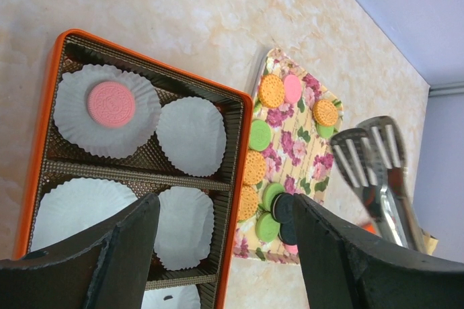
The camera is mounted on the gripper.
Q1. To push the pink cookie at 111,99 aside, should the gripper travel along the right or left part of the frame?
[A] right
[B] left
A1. [B]

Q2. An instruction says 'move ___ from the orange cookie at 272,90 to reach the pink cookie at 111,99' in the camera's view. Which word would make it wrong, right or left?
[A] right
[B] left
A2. [A]

